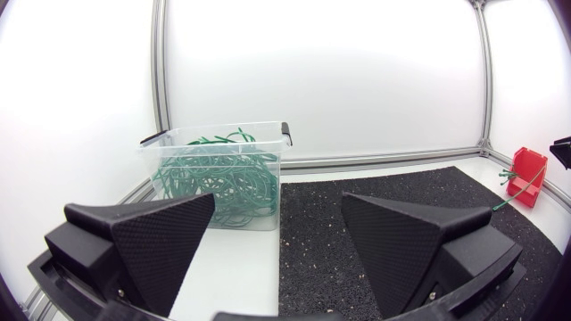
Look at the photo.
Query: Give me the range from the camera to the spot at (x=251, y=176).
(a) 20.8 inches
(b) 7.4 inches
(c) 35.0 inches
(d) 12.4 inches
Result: (d)
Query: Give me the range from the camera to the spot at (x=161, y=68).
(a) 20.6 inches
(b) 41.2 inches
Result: (a)
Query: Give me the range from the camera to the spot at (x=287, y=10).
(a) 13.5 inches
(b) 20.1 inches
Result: (b)
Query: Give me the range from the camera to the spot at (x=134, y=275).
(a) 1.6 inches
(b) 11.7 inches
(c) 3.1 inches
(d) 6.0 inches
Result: (a)
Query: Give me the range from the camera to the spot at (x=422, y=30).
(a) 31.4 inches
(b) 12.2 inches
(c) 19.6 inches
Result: (c)
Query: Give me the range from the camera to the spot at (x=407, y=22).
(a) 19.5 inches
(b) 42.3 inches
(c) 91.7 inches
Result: (a)
